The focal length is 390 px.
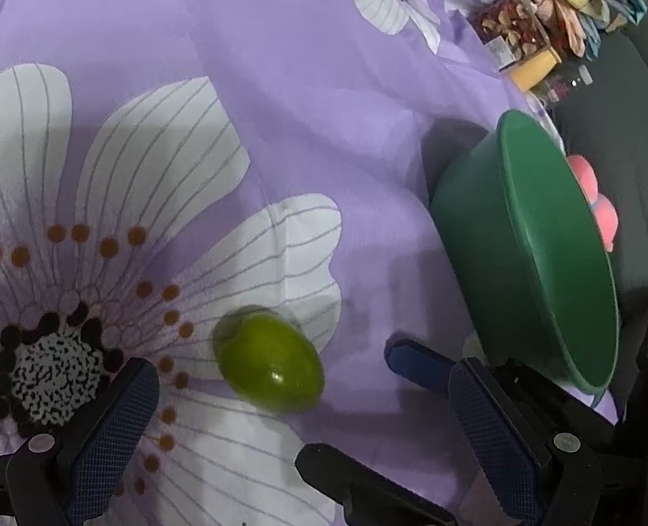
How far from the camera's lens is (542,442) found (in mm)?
70

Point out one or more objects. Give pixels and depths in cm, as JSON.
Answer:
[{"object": "purple flowered cloth", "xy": [194, 58], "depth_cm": 16.2}, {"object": "green lime-like fruit", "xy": [270, 362], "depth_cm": 12.9}]

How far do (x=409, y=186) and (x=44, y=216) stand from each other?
20.8 cm

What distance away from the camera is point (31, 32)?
0.387 ft

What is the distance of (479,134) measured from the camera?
12.52 inches

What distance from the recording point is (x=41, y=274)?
0.09 meters

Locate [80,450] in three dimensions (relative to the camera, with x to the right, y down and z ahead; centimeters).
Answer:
(-5.1, 4.0, 6.5)

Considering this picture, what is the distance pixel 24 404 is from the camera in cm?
9.1

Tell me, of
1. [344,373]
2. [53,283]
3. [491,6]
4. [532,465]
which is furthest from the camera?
[491,6]

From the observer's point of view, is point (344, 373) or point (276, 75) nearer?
point (344, 373)

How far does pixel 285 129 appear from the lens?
0.18 m

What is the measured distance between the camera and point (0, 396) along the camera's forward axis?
0.280 feet

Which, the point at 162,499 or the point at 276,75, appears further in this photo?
the point at 276,75

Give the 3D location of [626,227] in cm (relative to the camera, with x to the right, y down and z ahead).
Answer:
(60.8, -6.6, 61.1)

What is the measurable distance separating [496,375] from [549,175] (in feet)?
0.69

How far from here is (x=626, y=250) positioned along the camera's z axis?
0.62 m

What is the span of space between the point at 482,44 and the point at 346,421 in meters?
0.52

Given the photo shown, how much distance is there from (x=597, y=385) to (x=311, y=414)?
0.19 meters
